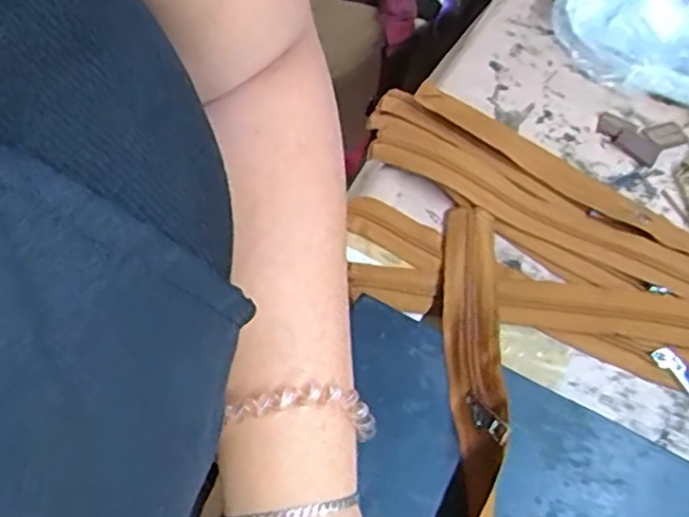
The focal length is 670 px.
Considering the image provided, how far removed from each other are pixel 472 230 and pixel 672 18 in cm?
23.1

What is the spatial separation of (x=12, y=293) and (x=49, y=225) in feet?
0.05

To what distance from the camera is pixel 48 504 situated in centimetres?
15.1

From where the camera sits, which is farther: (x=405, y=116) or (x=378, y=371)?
(x=405, y=116)

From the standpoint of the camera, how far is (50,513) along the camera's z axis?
15.2cm

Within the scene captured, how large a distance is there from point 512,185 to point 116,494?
34.3cm

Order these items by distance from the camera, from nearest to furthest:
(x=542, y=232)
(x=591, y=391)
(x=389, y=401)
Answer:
(x=389, y=401), (x=591, y=391), (x=542, y=232)

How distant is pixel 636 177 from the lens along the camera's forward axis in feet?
1.58

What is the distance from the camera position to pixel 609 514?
34.2 cm

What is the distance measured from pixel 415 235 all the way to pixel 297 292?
0.16 m

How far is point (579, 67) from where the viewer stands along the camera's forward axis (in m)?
0.53

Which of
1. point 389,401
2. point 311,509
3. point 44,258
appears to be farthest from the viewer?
point 389,401

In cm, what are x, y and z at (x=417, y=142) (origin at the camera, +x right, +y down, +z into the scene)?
(4.8, -7.8, 44.9)

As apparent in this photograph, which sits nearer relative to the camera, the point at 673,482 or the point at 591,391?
the point at 673,482

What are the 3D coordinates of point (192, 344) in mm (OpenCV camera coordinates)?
(-41, 23, 183)

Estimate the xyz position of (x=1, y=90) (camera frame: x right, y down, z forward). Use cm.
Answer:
(-7.1, -3.5, 13.5)

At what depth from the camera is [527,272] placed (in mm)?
430

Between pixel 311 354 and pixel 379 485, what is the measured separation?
8.9 centimetres

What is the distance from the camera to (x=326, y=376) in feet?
0.92

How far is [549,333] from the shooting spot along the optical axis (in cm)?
40.9

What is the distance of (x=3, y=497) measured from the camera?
14.1 centimetres

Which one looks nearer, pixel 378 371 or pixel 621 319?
pixel 378 371

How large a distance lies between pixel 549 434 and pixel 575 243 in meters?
0.14
